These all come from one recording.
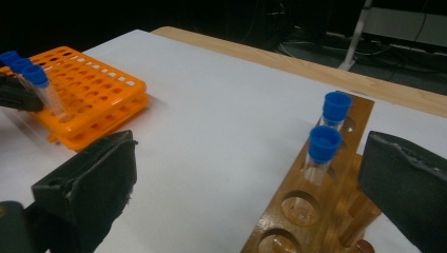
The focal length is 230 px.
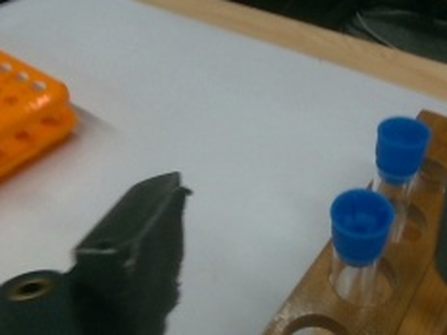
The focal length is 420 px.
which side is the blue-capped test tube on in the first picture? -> left
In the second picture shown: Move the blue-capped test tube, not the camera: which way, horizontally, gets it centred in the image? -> left
